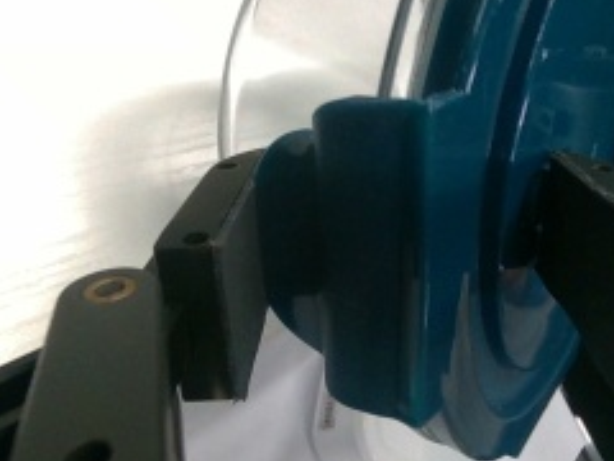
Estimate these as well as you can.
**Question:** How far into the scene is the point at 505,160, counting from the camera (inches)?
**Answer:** 4 inches

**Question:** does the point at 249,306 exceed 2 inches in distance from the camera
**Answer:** Yes

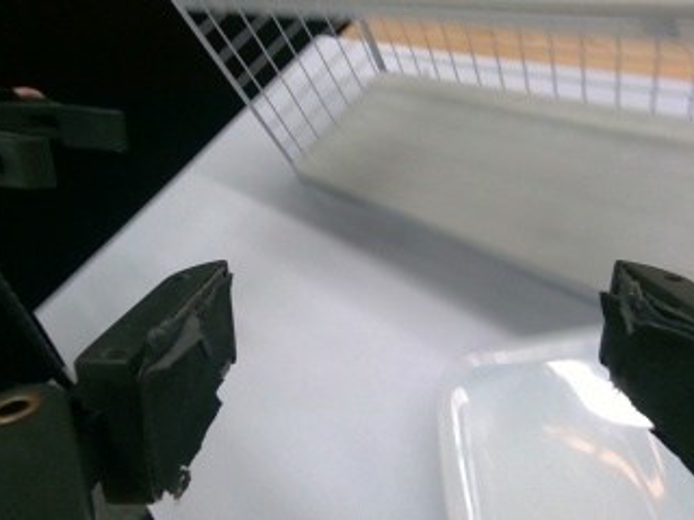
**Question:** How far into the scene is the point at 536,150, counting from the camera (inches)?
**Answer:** 14 inches

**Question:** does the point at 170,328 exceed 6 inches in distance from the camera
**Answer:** No

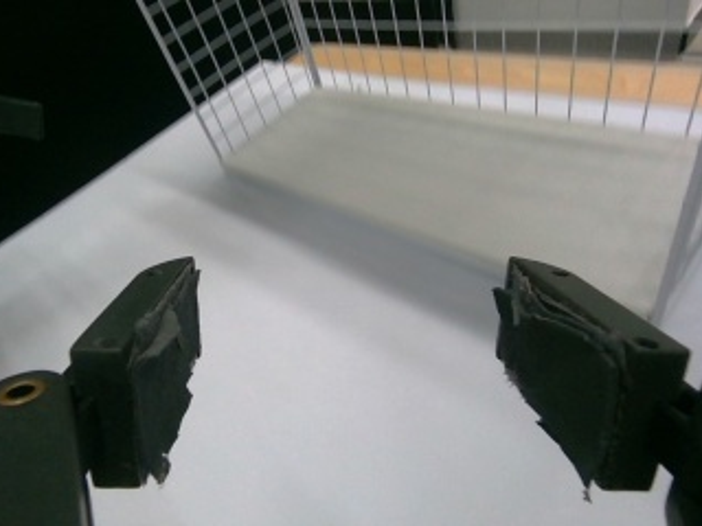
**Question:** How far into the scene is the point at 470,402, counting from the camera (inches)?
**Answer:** 10 inches

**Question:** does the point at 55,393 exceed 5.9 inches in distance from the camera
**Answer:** No

